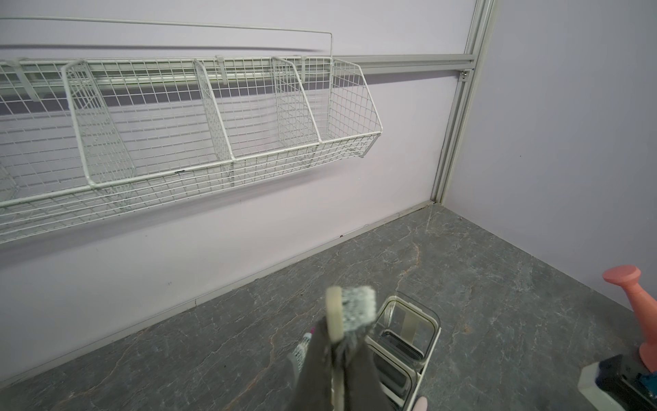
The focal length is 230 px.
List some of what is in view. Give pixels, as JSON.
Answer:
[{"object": "toothbrush", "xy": [349, 310]}]

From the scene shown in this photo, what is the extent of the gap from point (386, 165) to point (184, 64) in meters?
0.48

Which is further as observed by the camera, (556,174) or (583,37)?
(556,174)

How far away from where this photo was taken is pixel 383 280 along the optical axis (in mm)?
503

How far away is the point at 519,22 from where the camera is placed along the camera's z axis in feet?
1.75

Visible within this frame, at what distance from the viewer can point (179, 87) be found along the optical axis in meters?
0.32

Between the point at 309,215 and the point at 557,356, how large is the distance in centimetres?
50.5

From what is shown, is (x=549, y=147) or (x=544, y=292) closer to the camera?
(x=544, y=292)

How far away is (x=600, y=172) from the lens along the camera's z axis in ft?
1.58

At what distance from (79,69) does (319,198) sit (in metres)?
0.41

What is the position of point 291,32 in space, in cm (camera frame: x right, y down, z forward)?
(-6.6, -26.2, 37.9)

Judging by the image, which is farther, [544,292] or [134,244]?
[544,292]

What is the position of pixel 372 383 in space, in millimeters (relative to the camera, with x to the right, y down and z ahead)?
(12, 47, 65)

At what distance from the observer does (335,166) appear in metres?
0.55

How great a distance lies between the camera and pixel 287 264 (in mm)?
541

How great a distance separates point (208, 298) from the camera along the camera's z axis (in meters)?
0.46

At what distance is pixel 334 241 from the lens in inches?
23.89

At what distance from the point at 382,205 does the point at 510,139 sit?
1.190 feet
